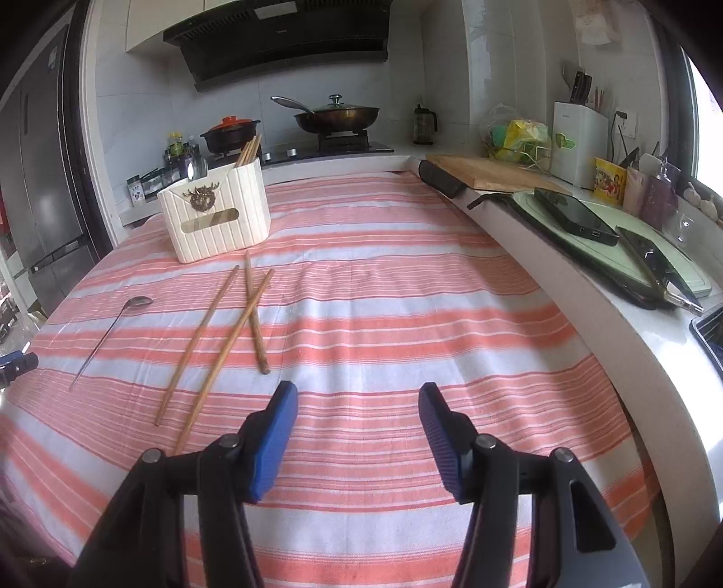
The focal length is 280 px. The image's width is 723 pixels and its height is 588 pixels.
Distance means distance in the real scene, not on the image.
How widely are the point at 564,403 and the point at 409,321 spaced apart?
0.152 meters

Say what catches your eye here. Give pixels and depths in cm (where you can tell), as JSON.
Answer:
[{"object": "knife block", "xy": [578, 140]}, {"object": "loose metal spoon", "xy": [138, 301], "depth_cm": 29.0}, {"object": "cutting board", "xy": [488, 174], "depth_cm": 40.4}, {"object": "cream utensil holder", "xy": [217, 217], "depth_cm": 35.5}]

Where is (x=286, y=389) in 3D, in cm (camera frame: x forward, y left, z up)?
(10.9, 2.9, -3.2)

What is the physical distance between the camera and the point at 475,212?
0.382 metres

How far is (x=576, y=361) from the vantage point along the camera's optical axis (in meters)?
0.183

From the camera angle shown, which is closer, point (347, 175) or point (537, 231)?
point (537, 231)

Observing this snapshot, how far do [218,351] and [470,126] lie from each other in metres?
0.955

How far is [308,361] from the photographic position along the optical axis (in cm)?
21.4

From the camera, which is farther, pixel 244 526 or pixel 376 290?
pixel 376 290

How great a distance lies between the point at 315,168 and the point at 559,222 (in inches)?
26.14

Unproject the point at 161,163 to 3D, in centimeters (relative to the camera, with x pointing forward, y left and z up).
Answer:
(91.5, 91.3, 69.5)

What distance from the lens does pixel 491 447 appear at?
7.0cm

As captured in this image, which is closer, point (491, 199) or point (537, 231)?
point (537, 231)

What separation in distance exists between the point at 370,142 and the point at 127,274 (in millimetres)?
1020

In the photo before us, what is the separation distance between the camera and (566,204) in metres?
0.266

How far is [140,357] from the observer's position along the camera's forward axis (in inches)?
8.80

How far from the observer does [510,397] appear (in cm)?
16.9

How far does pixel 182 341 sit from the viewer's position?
241 millimetres
